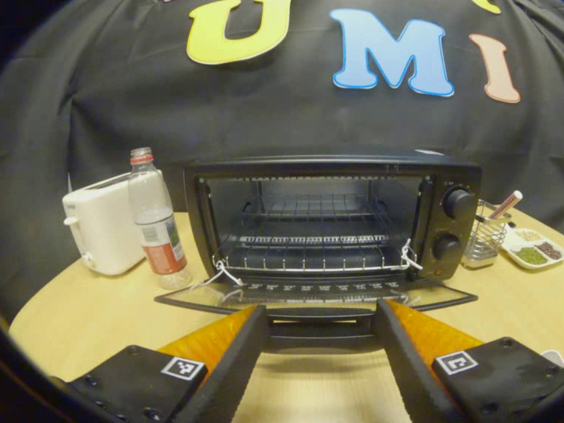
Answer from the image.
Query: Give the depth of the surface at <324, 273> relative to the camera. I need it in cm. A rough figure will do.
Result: 30 centimeters.
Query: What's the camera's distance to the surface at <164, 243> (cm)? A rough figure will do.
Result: It's 31 centimeters away.
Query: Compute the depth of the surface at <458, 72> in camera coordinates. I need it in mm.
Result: 428 millimeters from the camera.
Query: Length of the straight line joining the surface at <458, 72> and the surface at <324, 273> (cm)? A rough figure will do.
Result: Estimated: 72 centimeters.
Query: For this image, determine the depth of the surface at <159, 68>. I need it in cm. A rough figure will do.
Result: 51 centimeters or so.
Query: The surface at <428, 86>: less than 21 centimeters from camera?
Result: no
